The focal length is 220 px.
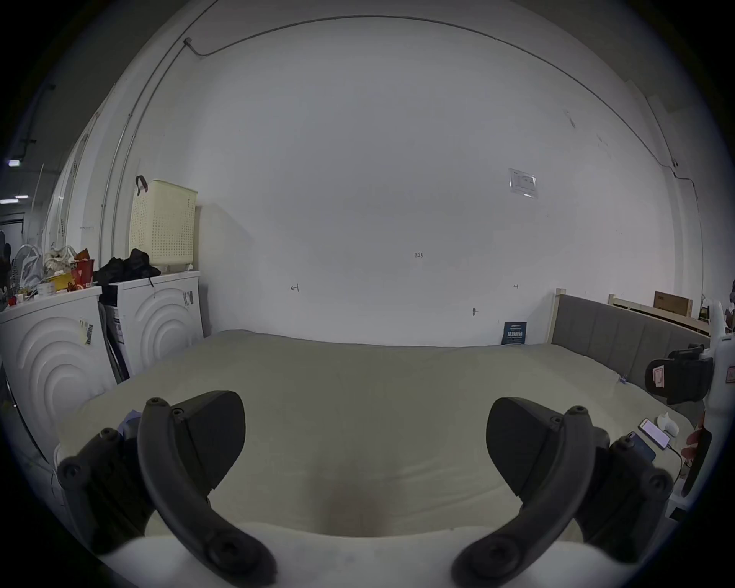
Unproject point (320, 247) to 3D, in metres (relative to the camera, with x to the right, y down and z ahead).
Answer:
(-0.242, -0.243, 1.087)

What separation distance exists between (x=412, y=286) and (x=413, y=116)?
0.994 m

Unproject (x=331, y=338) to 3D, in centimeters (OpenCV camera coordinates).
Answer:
(-19.8, 23.4, 114.8)

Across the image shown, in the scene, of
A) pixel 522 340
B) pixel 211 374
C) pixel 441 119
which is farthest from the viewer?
pixel 522 340

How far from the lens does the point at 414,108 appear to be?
94.6 centimetres

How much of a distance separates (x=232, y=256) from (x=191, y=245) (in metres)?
0.299

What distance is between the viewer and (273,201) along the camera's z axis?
105.4cm

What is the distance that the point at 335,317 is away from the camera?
113.4 centimetres

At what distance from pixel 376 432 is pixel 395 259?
0.813 metres

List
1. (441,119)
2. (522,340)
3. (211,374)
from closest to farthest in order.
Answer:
(211,374), (441,119), (522,340)

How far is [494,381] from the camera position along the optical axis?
0.690 meters

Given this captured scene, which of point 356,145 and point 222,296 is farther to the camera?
point 222,296

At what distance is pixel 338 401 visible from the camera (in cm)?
59.1

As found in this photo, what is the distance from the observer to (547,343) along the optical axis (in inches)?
40.45

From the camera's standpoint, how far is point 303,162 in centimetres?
101.6

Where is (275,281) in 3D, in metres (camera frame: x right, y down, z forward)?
(-0.504, -0.072, 1.121)

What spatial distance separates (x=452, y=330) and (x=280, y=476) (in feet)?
3.456

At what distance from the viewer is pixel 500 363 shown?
83.8cm

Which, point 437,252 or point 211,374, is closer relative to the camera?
point 211,374

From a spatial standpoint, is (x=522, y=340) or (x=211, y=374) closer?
(x=211, y=374)

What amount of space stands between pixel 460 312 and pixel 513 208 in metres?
0.697

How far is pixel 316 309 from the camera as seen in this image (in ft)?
3.718

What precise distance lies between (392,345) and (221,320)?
42.03 inches
